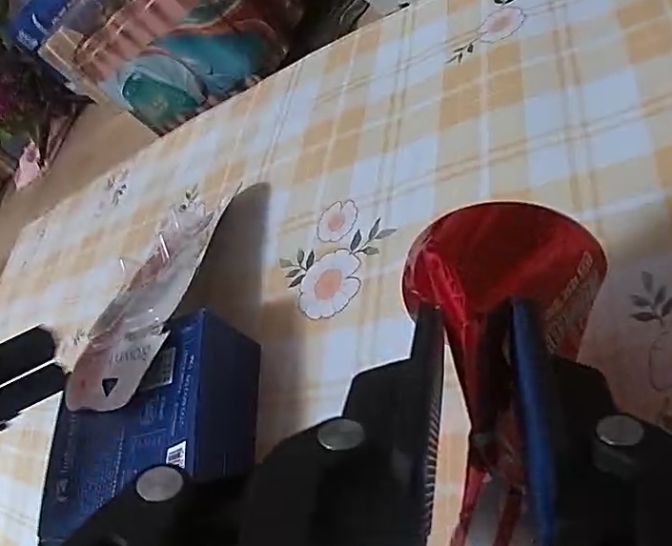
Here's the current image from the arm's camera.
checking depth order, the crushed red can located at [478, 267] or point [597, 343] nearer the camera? crushed red can located at [478, 267]
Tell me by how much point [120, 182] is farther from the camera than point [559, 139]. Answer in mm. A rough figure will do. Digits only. 337
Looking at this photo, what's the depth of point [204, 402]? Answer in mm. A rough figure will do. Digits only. 258
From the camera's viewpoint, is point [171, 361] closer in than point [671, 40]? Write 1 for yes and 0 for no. 0
